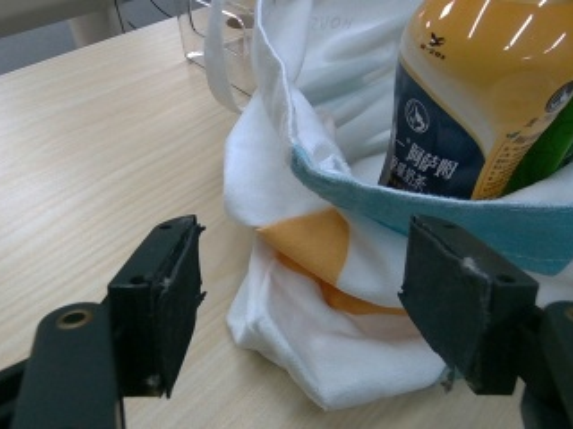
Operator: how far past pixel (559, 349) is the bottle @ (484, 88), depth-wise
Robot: Approx. 2.6 in
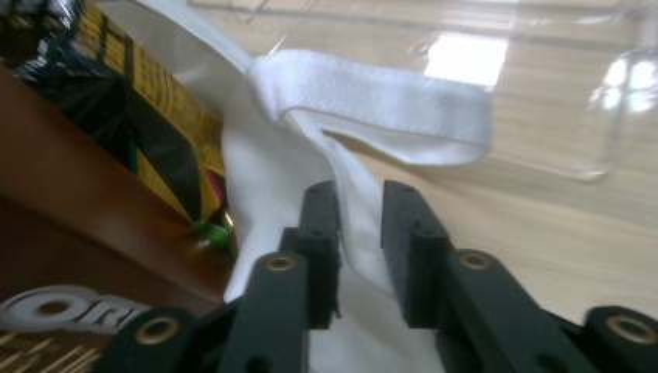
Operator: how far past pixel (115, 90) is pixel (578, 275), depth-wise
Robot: Approx. 1.6 in
